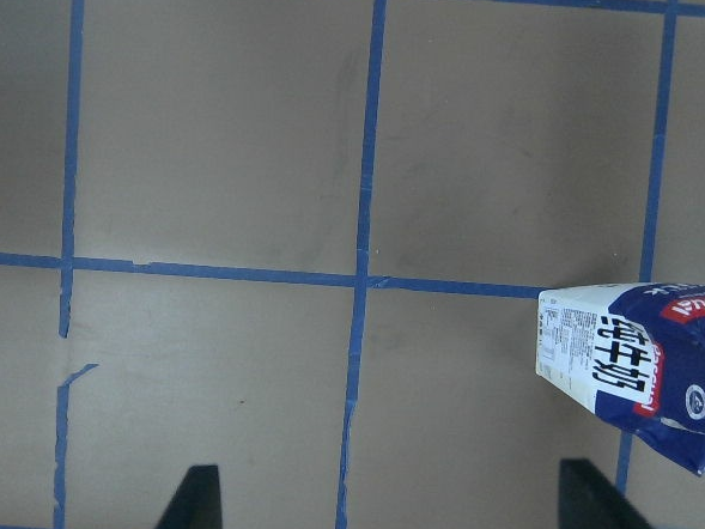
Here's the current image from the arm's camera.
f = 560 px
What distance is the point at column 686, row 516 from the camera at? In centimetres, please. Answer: 48.1
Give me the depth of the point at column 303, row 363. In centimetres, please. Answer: 46.6
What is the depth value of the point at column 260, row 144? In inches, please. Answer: 17.9
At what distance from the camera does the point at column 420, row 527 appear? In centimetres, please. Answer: 47.8
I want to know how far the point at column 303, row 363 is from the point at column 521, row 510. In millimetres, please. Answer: 227
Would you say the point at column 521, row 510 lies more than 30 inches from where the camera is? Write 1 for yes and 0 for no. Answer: 0
